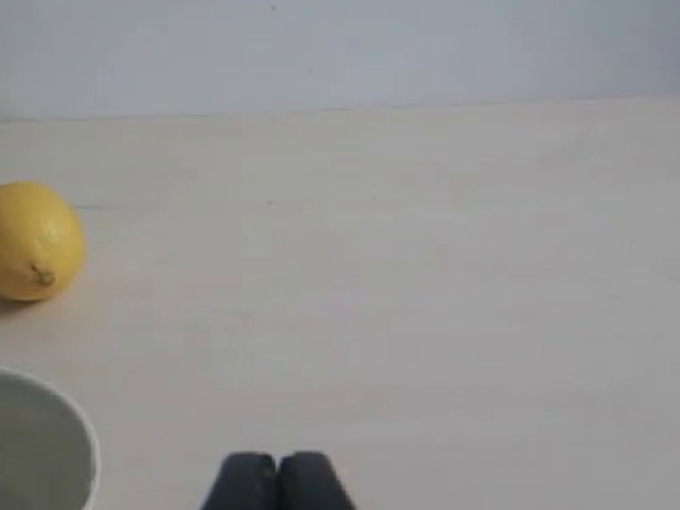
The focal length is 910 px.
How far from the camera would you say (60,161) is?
0.619 meters

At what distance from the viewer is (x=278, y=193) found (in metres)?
0.590

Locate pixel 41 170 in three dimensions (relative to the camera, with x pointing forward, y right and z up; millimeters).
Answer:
(605, -202, 57)

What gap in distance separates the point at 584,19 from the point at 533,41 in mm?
40

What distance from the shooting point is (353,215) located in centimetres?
56.7

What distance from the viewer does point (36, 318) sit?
45.7cm

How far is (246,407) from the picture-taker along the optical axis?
404 millimetres

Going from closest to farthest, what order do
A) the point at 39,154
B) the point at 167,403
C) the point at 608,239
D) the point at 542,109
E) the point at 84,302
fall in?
1. the point at 167,403
2. the point at 84,302
3. the point at 608,239
4. the point at 39,154
5. the point at 542,109

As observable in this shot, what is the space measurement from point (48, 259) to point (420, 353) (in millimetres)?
187

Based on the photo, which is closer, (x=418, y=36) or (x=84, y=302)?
(x=84, y=302)

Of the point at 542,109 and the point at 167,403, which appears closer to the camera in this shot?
the point at 167,403

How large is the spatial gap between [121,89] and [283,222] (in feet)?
0.675

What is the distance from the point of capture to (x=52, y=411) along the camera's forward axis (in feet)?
1.051

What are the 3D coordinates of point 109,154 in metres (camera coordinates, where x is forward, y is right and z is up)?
(0.631, -0.161, 0.071)

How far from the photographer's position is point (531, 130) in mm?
694

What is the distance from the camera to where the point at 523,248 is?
53.8 centimetres

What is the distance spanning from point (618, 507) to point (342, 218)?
25.6 cm

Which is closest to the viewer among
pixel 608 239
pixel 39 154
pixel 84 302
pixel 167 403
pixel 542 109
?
pixel 167 403

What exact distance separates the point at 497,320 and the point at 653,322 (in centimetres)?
7.7

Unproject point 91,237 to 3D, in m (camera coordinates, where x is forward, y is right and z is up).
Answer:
(0.531, -0.147, 0.010)

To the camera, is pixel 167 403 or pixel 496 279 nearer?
pixel 167 403

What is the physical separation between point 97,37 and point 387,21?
0.698ft

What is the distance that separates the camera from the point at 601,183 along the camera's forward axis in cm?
61.6
